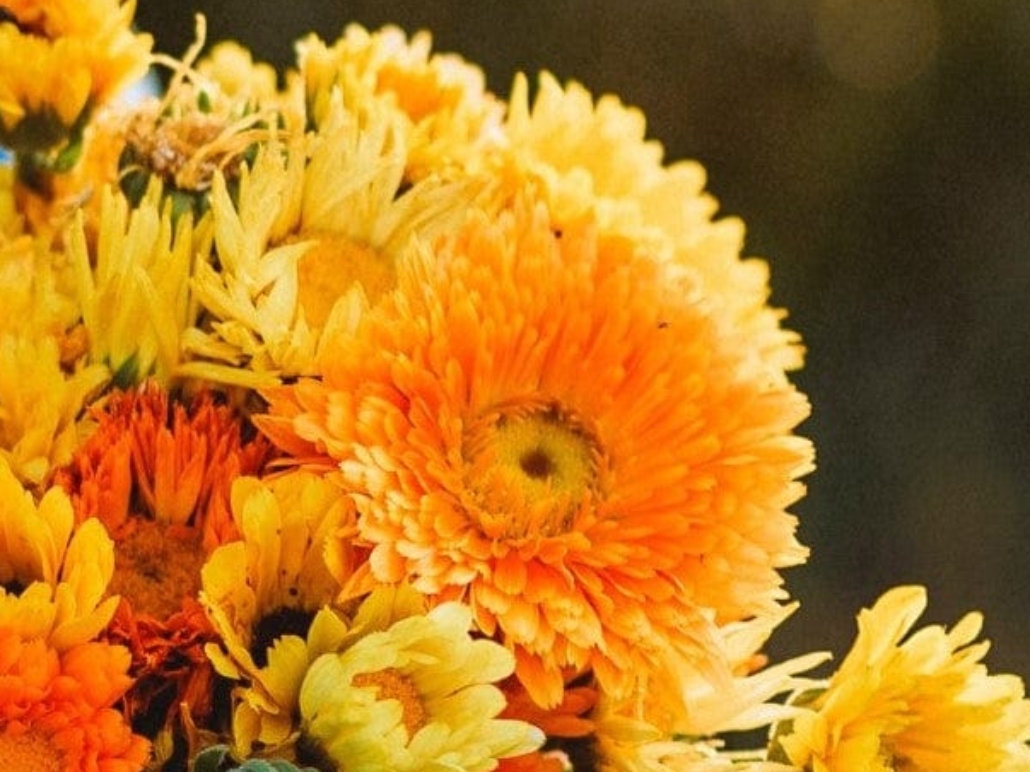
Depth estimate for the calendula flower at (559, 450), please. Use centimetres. 42.0 centimetres
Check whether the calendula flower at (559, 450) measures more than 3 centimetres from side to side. yes
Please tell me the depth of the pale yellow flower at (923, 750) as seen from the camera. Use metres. 0.437 metres
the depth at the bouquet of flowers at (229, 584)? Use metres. 0.401 metres
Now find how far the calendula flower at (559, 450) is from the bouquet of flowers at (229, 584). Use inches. 2.1 inches
